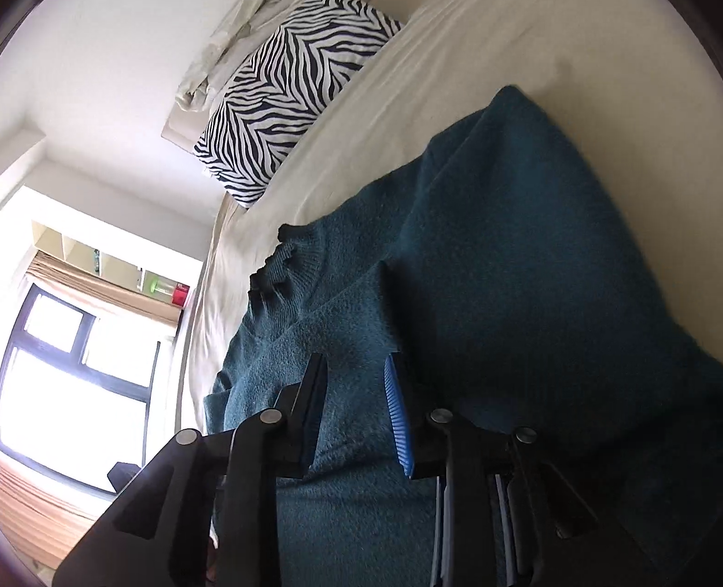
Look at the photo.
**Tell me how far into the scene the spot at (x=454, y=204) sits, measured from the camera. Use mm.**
124

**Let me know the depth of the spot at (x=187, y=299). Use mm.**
2048

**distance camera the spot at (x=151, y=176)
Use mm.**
1546

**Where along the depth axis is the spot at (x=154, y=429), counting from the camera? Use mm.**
1638

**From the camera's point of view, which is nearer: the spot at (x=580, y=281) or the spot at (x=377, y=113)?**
spot at (x=580, y=281)

